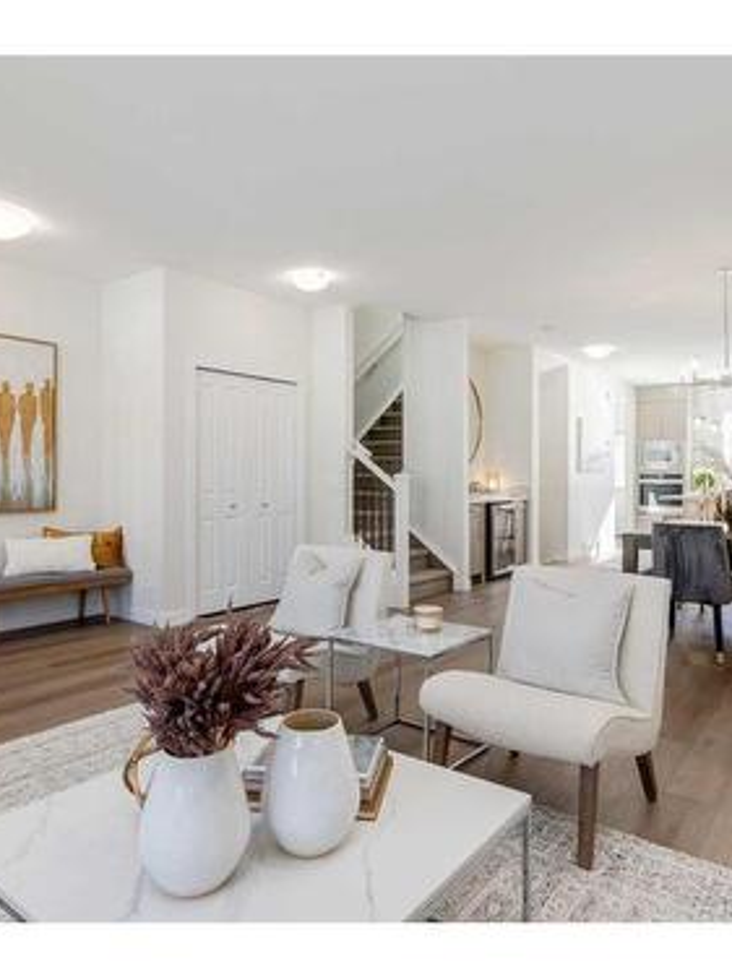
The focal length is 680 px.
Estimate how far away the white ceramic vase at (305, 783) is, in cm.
135.3
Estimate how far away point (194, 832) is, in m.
1.230
